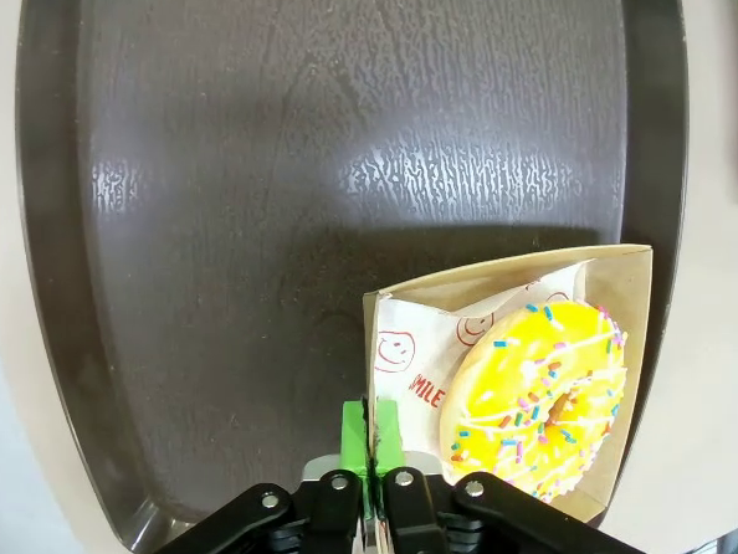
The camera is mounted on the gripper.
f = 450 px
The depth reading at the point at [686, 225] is 195 millimetres.
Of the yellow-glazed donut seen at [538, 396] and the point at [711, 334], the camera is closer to the yellow-glazed donut seen at [538, 396].
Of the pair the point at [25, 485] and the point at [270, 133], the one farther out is the point at [25, 485].
